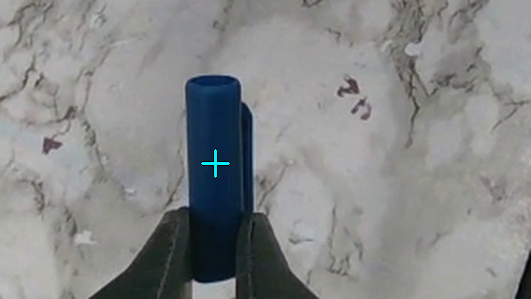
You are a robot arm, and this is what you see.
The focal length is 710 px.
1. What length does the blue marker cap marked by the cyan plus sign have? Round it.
0.04 m
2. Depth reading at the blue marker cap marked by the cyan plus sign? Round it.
0.14 m
